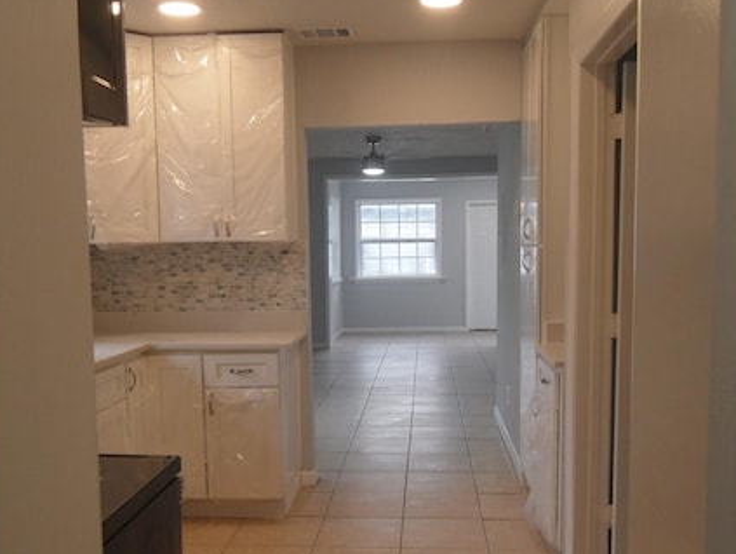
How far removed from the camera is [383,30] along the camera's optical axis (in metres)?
3.56

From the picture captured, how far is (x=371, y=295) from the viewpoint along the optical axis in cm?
1046

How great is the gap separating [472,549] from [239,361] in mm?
1392

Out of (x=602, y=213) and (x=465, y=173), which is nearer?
(x=602, y=213)

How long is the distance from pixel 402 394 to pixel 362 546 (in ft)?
10.4

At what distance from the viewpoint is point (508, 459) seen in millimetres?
4233

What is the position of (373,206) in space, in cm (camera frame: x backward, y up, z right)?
(-1047, 105, 8)

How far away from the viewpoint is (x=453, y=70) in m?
3.79

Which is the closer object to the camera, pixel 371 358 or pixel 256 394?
pixel 256 394

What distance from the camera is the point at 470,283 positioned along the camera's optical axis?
10315mm

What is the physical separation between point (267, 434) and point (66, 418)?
2589 millimetres

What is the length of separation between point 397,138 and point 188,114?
3.69 meters

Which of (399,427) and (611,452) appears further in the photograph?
(399,427)

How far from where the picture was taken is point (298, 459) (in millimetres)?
3793

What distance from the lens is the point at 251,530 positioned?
10.8ft

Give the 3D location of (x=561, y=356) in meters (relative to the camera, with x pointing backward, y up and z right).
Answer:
(-2.85, -0.33, 0.80)

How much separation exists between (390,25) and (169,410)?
2.18 m

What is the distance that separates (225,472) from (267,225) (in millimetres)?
1252

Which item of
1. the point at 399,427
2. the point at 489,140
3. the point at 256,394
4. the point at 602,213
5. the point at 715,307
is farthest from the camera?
the point at 489,140

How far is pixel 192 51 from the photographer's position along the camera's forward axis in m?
3.54

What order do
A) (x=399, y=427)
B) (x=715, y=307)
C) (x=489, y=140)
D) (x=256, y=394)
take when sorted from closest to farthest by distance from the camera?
(x=715, y=307) → (x=256, y=394) → (x=399, y=427) → (x=489, y=140)

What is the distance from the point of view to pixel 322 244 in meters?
8.71

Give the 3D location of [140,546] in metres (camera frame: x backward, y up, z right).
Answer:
(-1.31, -0.52, -0.44)
